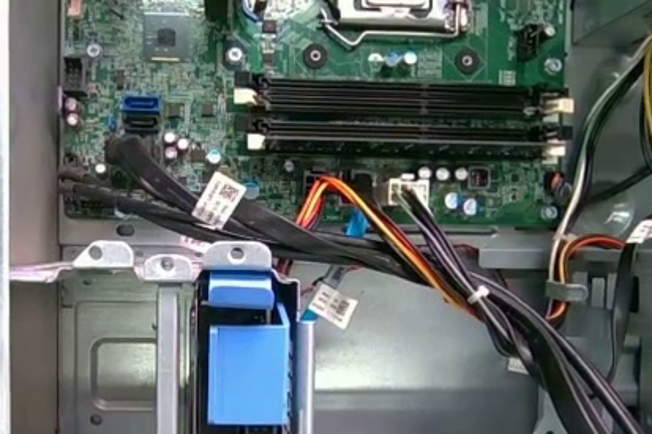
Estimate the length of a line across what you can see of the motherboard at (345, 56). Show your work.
Actual size ~ 24.3 cm
Endpoints: (63, 56), (564, 56)
Size in pixels = 564 - 63 = 501 px
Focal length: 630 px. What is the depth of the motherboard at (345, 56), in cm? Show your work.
Distance = focal length * actual size / size in pixels = 630 * 24.3 / 501 = 30.6 cm
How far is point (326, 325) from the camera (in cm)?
32.5
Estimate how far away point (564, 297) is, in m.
0.28
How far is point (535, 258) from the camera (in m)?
0.32
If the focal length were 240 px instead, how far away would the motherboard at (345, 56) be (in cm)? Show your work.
Distance = focal length * actual size / size in pixels = 240 * 24.3 / 501 = 11.6 cm
